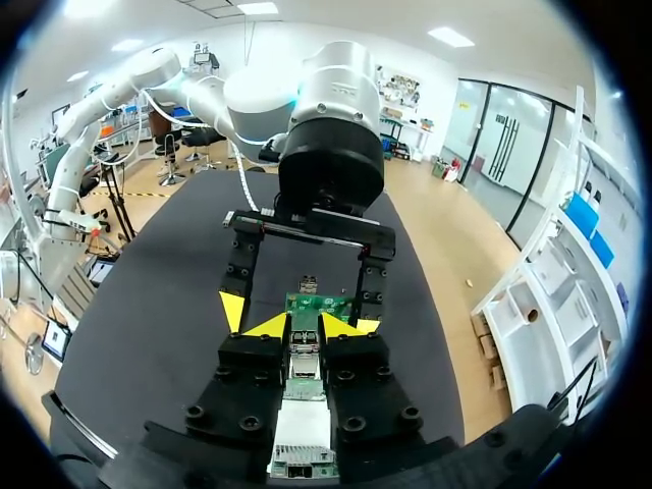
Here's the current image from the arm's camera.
The card at pixel (x=318, y=304) and the module at pixel (x=304, y=351) are 2.6 inches apart.
Of the two, the card at pixel (x=318, y=304) and the module at pixel (x=304, y=351), the farther is the card.
In camera coordinates, the spot at pixel (x=251, y=186) has a depth of 24.2 inches.
The z-distance from the camera to the spot at pixel (x=329, y=85) is 6.7 inches.
The spot at pixel (x=432, y=209) appears at a camera distance of 91.7 inches.
The z-distance from the camera to the spot at pixel (x=130, y=254) is 14.0 inches.
